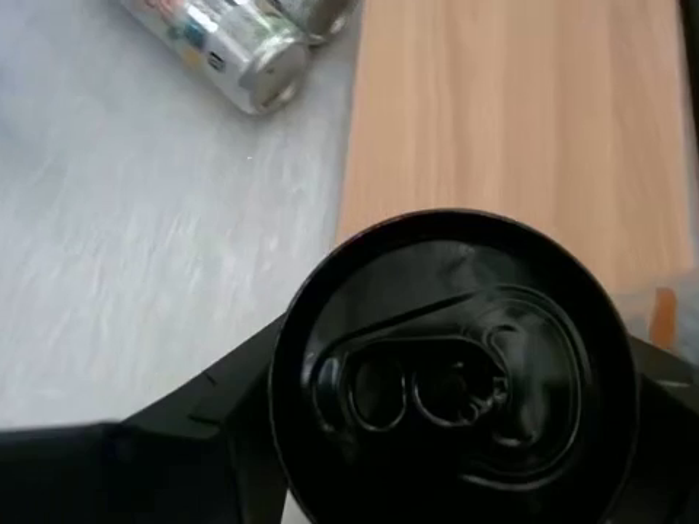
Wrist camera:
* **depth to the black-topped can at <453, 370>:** 0.07 m
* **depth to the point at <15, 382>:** 0.26 m
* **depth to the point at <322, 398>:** 0.08 m
